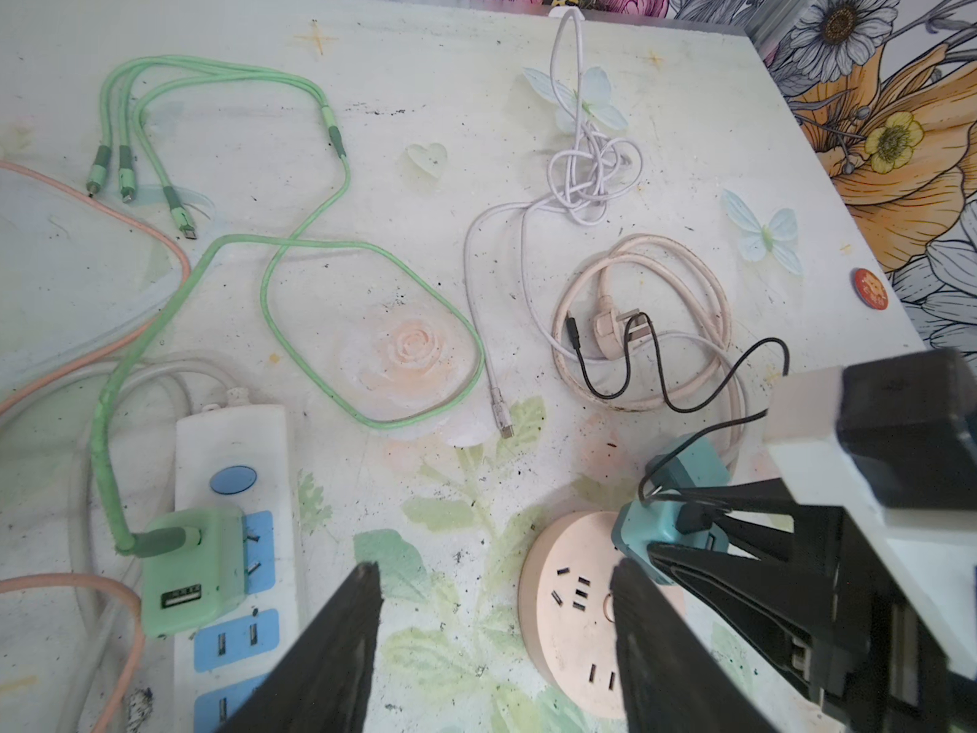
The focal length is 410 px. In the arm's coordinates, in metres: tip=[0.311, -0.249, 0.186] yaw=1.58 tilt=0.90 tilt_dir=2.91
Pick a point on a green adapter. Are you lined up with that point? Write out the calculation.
Green adapter: at (191, 588)
Going straight down, the gripper lands at: (410, 558)
Offset right in the picture: about -0.088 m
Offset up in the picture: about -0.005 m
Picture right, in the arm's axes = (cos(yaw), sin(yaw)) = (cos(1.58), sin(1.58)) = (-0.009, 1.000)
Picture up, in the arm's axes = (-sin(yaw), cos(yaw)) = (-1.000, -0.009)
Move = offset right * picture right + offset up * picture up = -0.088 * (-0.009, 1.000) + (-0.005) * (-1.000, -0.009) = (0.006, -0.088) m
New position = tip + move = (0.311, -0.249) + (0.006, -0.088) = (0.317, -0.337) m
Distance to move = sqrt(0.006^2 + (-0.088)^2) = 0.088 m
Lined up (within 0.02 m)? 0.088 >= 0.02, so no
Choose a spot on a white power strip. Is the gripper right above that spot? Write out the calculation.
White power strip: at (233, 442)
Going straight down, the gripper lands at: (410, 558)
Offset right in the picture: about -0.098 m
Offset up in the picture: about 0.054 m
Picture right, in the arm's axes = (cos(yaw), sin(yaw)) = (cos(1.58), sin(1.58)) = (-0.009, 1.000)
Picture up, in the arm's axes = (-sin(yaw), cos(yaw)) = (-1.000, -0.009)
Move = offset right * picture right + offset up * picture up = -0.098 * (-0.009, 1.000) + 0.054 * (-1.000, -0.009) = (-0.053, -0.098) m
New position = tip + move = (0.311, -0.249) + (-0.053, -0.098) = (0.258, -0.347) m
Distance to move = sqrt((-0.053)^2 + (-0.098)^2) = 0.111 m
Lined up (within 0.02 m)? 0.111 >= 0.02, so no
